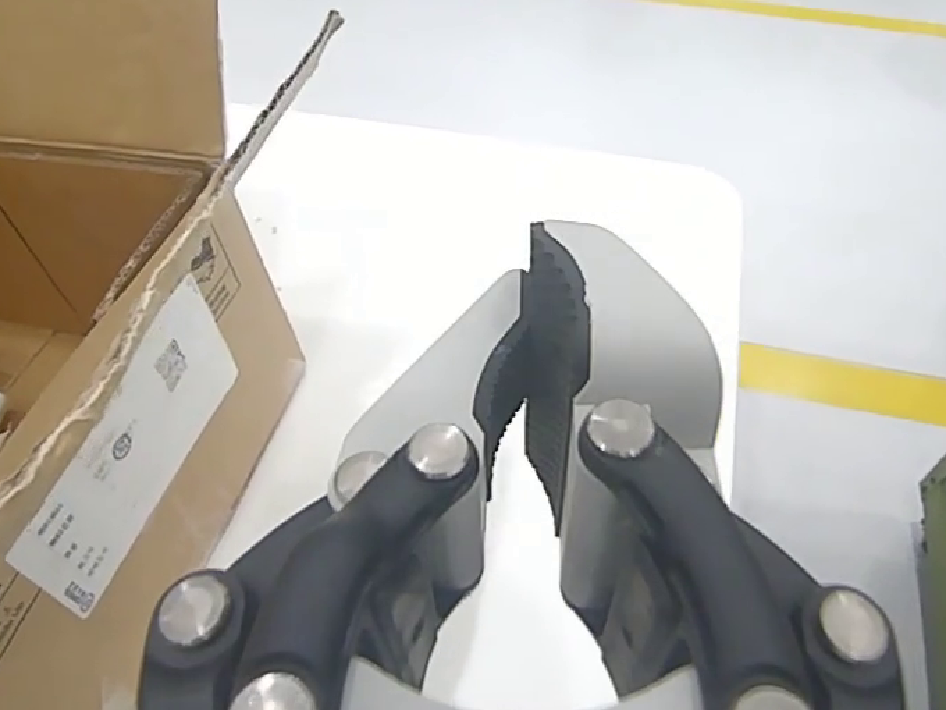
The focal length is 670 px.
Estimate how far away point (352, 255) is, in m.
0.505
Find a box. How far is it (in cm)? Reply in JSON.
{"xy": [28, 170], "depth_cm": 34.2}
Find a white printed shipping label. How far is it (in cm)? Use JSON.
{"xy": [177, 379], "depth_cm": 30.7}
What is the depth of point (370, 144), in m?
0.597
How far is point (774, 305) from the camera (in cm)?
125.9
